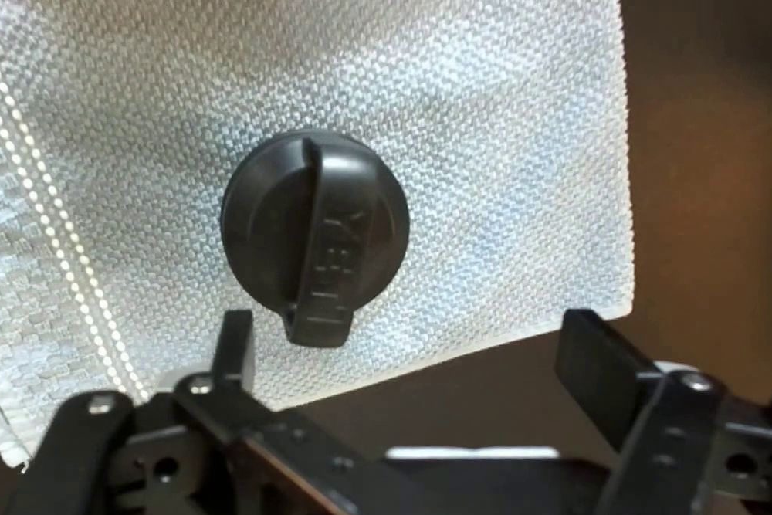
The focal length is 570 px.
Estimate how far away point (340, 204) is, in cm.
18.5
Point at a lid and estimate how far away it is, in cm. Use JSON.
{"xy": [286, 224], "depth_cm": 20.5}
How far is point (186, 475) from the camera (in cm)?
11.6
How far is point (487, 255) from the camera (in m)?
0.287
